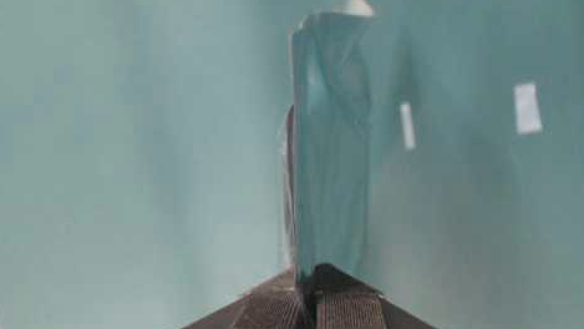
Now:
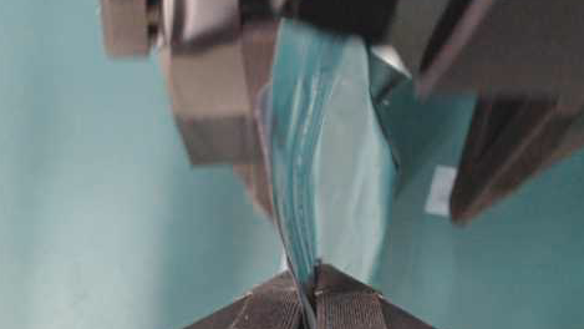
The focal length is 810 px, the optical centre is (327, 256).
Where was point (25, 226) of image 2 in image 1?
[187, 255]
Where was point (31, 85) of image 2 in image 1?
[157, 138]
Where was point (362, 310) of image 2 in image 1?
on the gripper
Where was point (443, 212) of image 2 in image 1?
[536, 128]
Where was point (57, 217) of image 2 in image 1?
[209, 240]
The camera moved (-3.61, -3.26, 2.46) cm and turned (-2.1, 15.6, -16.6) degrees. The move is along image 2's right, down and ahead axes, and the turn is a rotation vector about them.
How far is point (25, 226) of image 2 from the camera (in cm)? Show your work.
Same point in image 1: (187, 255)
Lens distortion: small
With the camera's turn undone = (187, 255) rotated by (2.1, -15.6, 16.6) degrees = (-43, 147)
Parallax in y = 147 - 226 = -79 px
Pixels from centre = 147 - 256 = -109 px
Depth = (focal length · move down - pixels from centre · move ahead) / parallax = (810 · (-3.26) - (-109) · 2.46) / (-79) = (-2640.6 - (-268.14)) / (-79) = -2372.46 / (-79) = 30.0 cm
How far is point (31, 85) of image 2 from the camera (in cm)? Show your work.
Same point in image 1: (157, 138)
Lens distortion: small
With the camera's turn undone = (157, 138) rotated by (2.1, -15.6, 16.6) degrees = (-41, 13)
Parallax in x = -41 - 31 = -72 px
Pixels from centre = -41 - 327 = -368 px
Depth = (focal length · move right - pixels from centre · move ahead) / parallax = (810 · (-3.61) - (-368) · 2.46) / (-72) = (-2924.1 - (-905.28)) / (-72) = -2018.82 / (-72) = 28.0 cm
